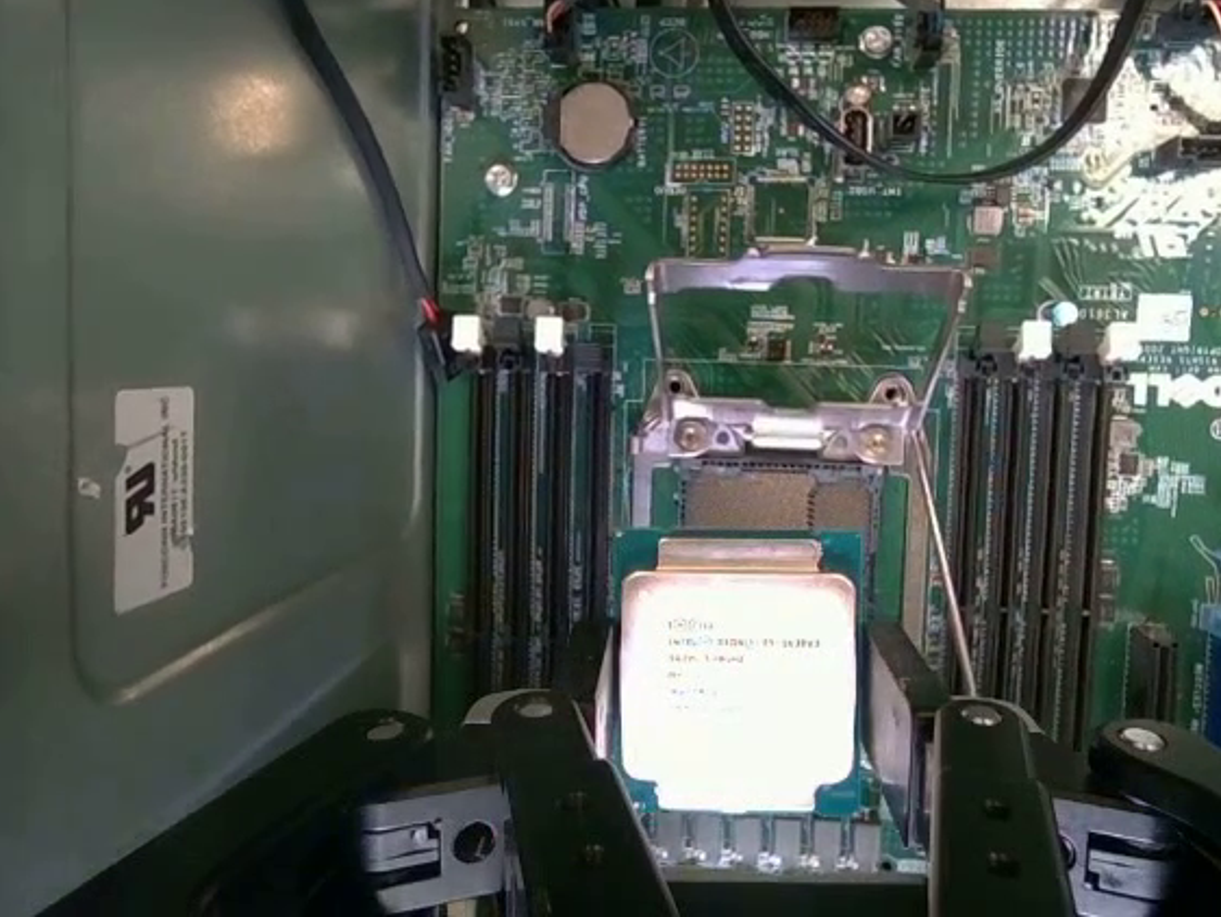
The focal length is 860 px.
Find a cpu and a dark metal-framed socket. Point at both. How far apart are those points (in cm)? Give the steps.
Cpu: at (741, 689), depth ≈ 14.0 cm
Dark metal-framed socket: at (783, 494), depth ≈ 21.6 cm
Offset in the image plane ≈ 2.9 cm
Depth offset = 21.6 - 14.0 = 7.6 cm
Total distance = √(offset in the image plane² + depth offset²) = √(2.9² + 7.6²) = 8.1 cm
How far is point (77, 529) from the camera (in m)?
0.11
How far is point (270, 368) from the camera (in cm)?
15.1
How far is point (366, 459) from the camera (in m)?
0.19
